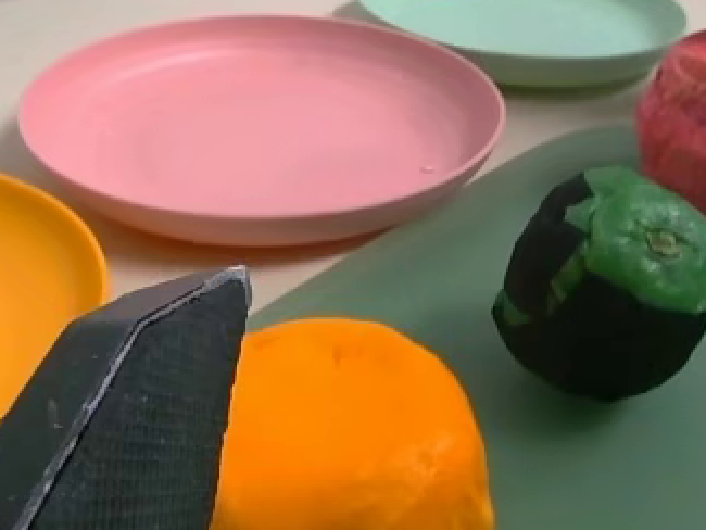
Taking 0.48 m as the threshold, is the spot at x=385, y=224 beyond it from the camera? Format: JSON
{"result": false}
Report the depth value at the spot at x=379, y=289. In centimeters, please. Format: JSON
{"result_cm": 28.2}
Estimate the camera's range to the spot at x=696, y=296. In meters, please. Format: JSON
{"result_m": 0.203}
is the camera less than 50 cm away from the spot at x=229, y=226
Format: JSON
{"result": true}
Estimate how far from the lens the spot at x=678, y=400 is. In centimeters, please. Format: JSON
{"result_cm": 23.6}
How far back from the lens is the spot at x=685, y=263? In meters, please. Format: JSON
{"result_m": 0.201}
